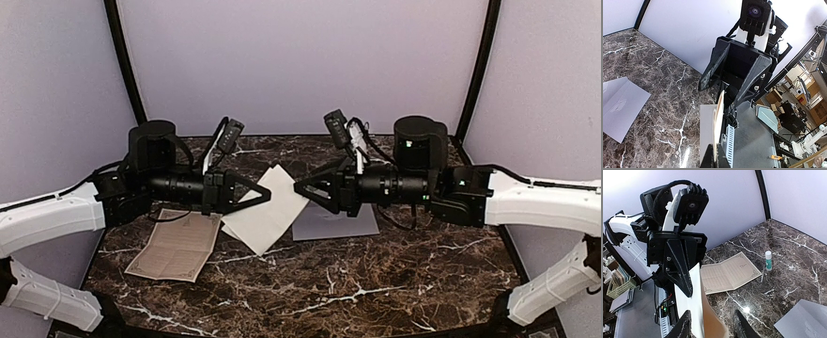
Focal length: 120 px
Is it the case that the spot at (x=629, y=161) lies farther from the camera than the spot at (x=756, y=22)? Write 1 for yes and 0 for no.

1

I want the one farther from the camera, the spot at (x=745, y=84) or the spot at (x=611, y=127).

the spot at (x=611, y=127)

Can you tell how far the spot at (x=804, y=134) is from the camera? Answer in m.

2.89 m

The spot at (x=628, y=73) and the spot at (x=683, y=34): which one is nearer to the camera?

the spot at (x=628, y=73)

